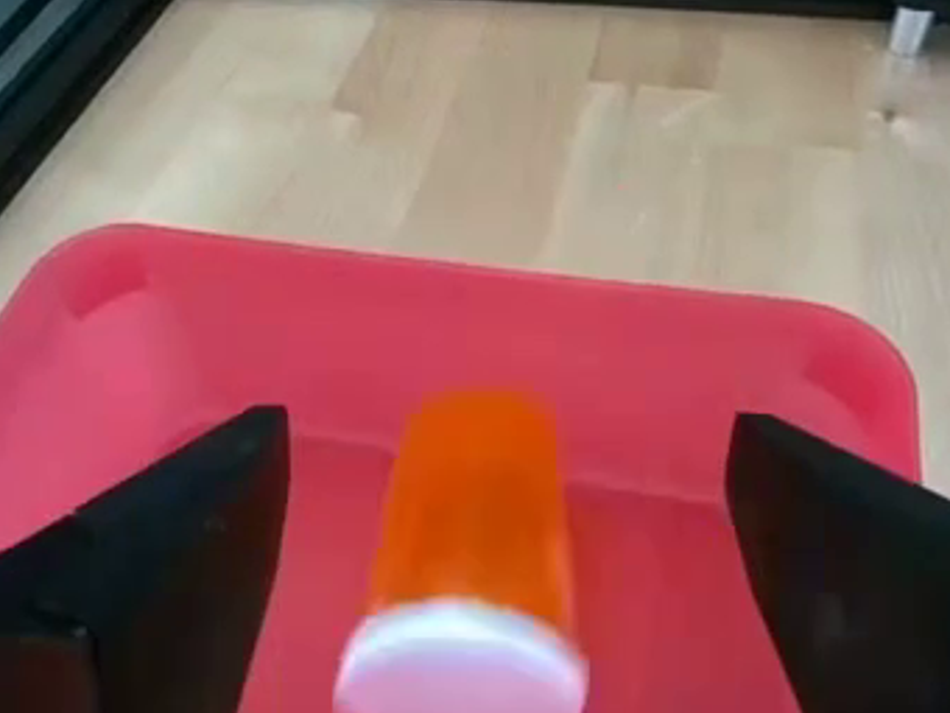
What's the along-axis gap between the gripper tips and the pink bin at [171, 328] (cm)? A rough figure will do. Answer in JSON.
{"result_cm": 11}
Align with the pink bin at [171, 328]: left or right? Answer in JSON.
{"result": "left"}
